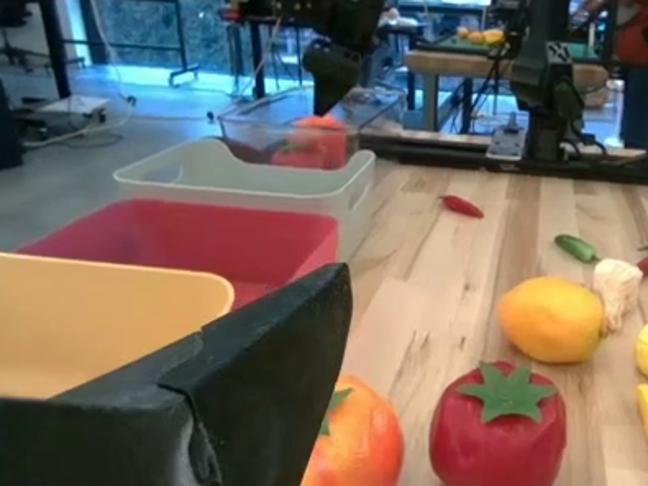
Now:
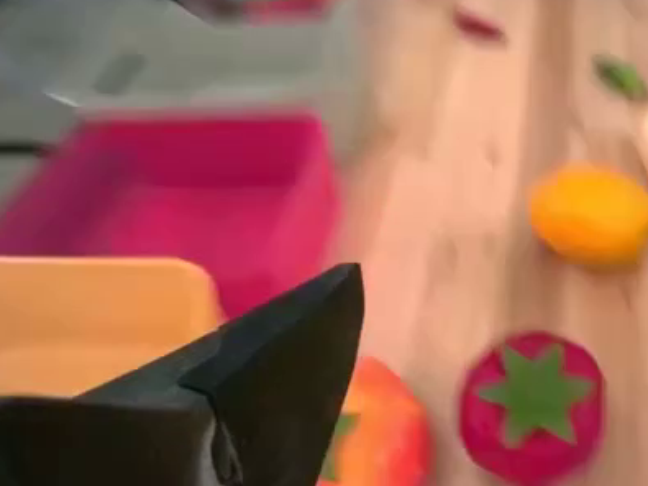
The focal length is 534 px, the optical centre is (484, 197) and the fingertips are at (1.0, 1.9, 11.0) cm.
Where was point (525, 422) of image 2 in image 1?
[500, 409]
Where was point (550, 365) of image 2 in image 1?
[520, 378]
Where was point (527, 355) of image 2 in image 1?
[501, 370]
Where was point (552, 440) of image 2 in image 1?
[524, 421]
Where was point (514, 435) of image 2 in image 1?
[490, 419]
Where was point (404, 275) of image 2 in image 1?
[383, 355]
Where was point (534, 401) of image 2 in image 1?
[508, 399]
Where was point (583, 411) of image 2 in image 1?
[549, 407]
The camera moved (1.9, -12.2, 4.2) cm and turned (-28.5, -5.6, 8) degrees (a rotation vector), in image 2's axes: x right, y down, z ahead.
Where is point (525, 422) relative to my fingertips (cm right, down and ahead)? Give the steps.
In image 1: (500, 409)
Lens distortion: small
Without the rotation = (500, 409) rotated by (28.5, 5.6, -8) degrees = (560, 126)
Shift in y = 126 - 422 = -296 px
Pixels from centre = 126 - 197 = -71 px
Depth = (focal length * move down - pixels from centre * move ahead) / shift = (534 * (-12.2) - (-71) * 4.2) / (-296) = (-6514.8 - (-298.2)) / (-296) = -6216.6 / (-296) = 21.0 cm
Right of the camera = (x - centre x) * depth / focal length = (525 - 484) * 21.0 / 534 = 1.6 cm
Down from the camera = (y - centre y) * depth / focal length = (422 - 197) * 21.0 / 534 = 8.8 cm
Offset = (right, down, depth) - fingertips = (1.6, 8.8, 21.0) - (1.0, 1.9, 11.0) = (0.6, 6.9, 10.0) cm
Is that point where the fingertips would close? no
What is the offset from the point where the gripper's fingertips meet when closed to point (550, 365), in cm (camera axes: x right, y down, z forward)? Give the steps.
In image 1: (520, 378)
Lens distortion: small
Without the rotation = (520, 378) rotated by (28.5, 5.6, -8) degrees = (577, 96)
Shift in y = 96 - 365 = -269 px
Pixels from centre = 96 - 197 = -101 px
Depth = (focal length * move down - pixels from centre * move ahead) / shift = (534 * (-12.2) - (-101) * 4.2) / (-269) = (-6514.8 - (-424.2)) / (-269) = -6090.6 / (-269) = 22.6 cm
Right of the camera = (x - centre x) * depth / focal length = (550 - 484) * 22.6 / 534 = 2.8 cm
Down from the camera = (y - centre y) * depth / focal length = (365 - 197) * 22.6 / 534 = 7.1 cm
Offset = (right, down, depth) - fingertips = (2.8, 7.1, 22.6) - (1.0, 1.9, 11.0) = (1.8, 5.2, 11.6) cm
Is that point where the fingertips would close? no
